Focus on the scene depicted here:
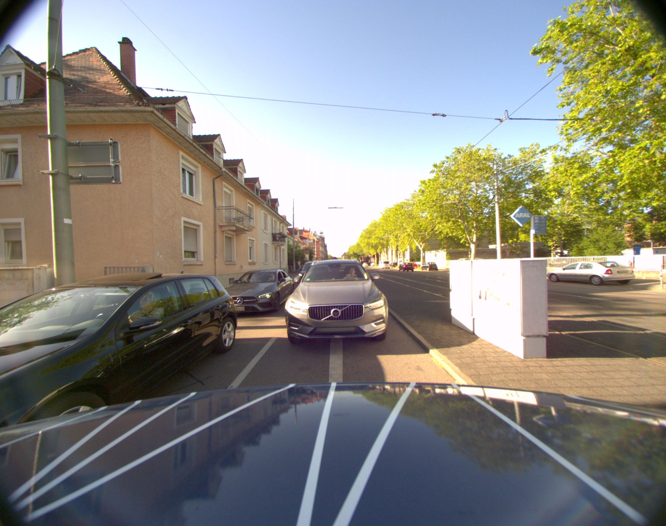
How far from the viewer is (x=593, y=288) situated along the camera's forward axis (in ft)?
43.3

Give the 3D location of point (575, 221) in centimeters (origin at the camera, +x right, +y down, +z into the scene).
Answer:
(4273, -786, 4146)

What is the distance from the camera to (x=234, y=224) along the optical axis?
14.5 m

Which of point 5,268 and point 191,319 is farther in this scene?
point 5,268

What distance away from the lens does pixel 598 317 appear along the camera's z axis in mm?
5899

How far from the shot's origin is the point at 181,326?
10.1 feet

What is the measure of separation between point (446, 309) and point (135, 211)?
1205 centimetres

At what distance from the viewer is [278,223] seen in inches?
1153

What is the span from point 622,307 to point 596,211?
48261mm

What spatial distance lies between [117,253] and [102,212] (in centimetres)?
169

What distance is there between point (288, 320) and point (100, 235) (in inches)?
400

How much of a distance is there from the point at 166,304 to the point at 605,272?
20200 mm

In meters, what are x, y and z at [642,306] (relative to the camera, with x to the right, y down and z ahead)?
(9.46, 1.25, 7.17)

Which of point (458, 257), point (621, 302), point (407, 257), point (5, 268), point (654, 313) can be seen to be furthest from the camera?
point (407, 257)

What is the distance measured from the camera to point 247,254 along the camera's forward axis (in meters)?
19.1

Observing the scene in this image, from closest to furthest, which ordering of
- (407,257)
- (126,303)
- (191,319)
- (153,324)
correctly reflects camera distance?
(126,303) < (153,324) < (191,319) < (407,257)

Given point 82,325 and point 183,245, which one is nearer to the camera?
point 82,325

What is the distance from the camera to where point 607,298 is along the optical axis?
887cm

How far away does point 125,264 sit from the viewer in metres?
9.24

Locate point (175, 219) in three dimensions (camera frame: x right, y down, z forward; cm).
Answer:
(-722, -208, 1060)

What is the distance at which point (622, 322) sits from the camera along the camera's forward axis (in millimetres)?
5441

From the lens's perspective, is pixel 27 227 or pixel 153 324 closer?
pixel 153 324

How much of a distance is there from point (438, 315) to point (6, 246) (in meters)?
16.8
